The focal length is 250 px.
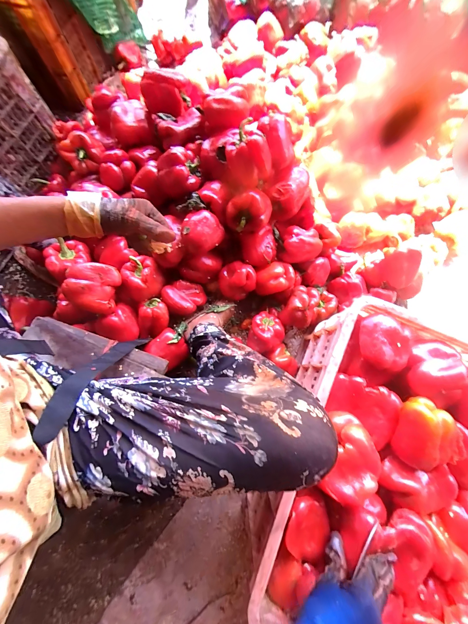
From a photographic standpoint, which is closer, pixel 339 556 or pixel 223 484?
pixel 223 484

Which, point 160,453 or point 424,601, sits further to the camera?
point 424,601

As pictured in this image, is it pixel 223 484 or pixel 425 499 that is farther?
pixel 425 499

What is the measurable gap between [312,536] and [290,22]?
1.334 metres

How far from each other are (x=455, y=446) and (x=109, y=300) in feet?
2.199

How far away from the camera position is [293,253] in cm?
59.5

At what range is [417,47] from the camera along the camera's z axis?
81.8 centimetres

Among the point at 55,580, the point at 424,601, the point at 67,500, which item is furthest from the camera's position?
the point at 55,580

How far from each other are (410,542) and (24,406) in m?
0.535

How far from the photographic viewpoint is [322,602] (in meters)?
0.292

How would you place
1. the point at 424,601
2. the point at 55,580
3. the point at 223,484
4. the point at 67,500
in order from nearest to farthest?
1. the point at 223,484
2. the point at 67,500
3. the point at 424,601
4. the point at 55,580

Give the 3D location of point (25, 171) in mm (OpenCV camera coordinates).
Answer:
(-556, -373, 663)

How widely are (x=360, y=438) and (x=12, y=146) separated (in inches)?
37.83

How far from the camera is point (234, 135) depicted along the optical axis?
1.636 feet

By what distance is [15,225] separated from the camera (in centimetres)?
32.1

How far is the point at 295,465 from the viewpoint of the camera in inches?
9.18

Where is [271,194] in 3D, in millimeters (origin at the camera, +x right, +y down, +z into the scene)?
(83, -261, 552)

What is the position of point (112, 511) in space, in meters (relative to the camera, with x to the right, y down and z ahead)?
(-0.296, 0.486, 0.605)

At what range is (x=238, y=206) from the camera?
1.729 ft

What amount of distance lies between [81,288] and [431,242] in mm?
886

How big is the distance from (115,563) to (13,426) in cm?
57.0

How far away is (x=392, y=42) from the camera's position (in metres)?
0.817

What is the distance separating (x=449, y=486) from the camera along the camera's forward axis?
0.387 m
